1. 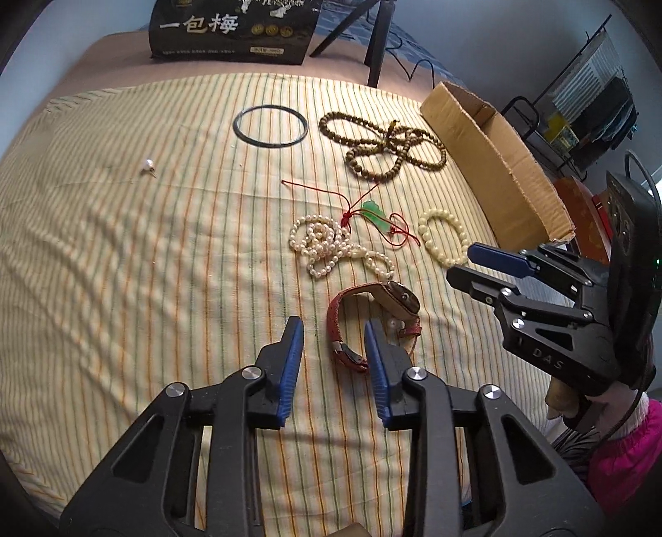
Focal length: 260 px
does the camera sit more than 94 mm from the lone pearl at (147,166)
Yes
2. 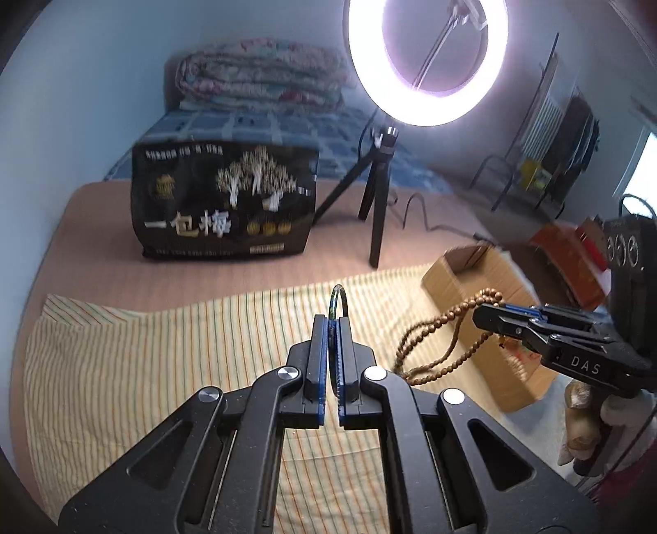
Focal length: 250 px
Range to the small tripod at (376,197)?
344 mm
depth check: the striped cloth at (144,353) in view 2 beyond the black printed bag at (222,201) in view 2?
No
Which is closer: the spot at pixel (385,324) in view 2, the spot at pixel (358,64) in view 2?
The spot at pixel (358,64) in view 2
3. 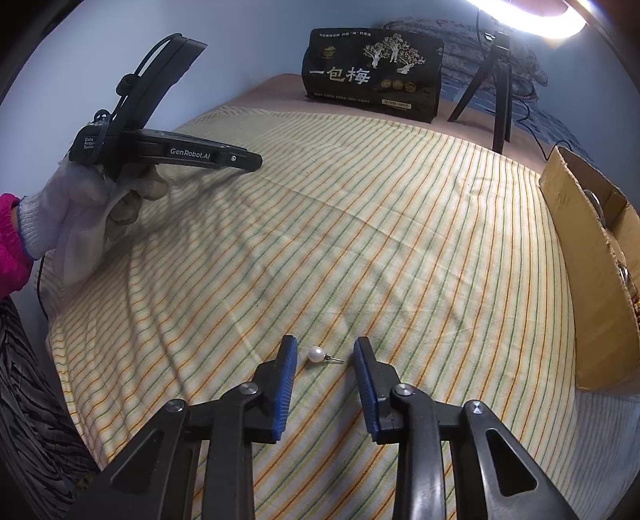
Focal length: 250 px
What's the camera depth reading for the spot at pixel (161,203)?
217 mm
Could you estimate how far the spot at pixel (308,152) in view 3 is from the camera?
239 mm
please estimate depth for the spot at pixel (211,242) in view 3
176 mm
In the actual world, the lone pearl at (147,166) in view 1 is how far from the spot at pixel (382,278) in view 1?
200 mm
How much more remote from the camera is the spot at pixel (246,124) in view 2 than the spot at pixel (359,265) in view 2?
355 mm
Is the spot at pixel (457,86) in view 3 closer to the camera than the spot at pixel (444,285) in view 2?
No
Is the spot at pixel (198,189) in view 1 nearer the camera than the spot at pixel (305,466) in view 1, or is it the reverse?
The spot at pixel (305,466) in view 1
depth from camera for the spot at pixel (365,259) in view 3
153 mm
